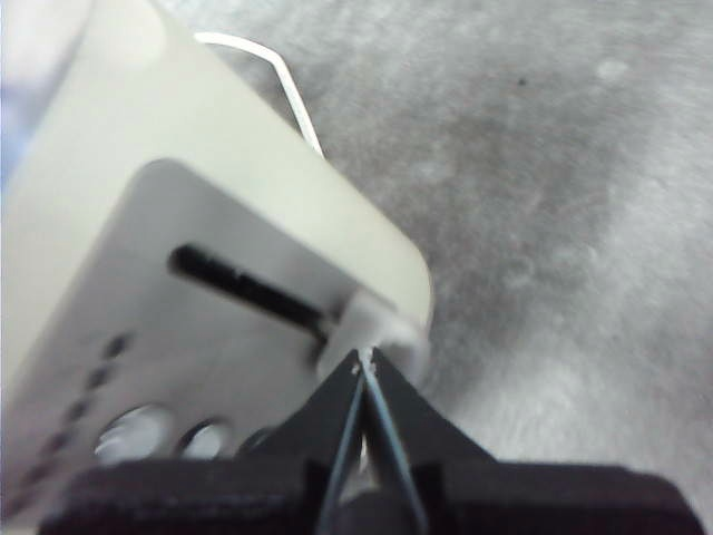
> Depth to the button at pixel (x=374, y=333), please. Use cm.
16 centimetres or so.
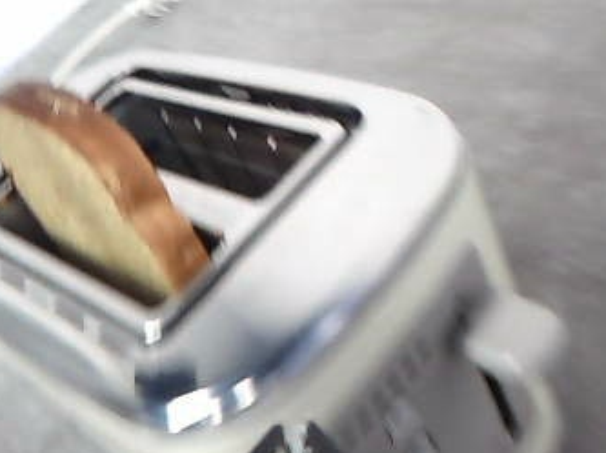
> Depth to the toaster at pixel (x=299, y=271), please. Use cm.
25 centimetres or so.
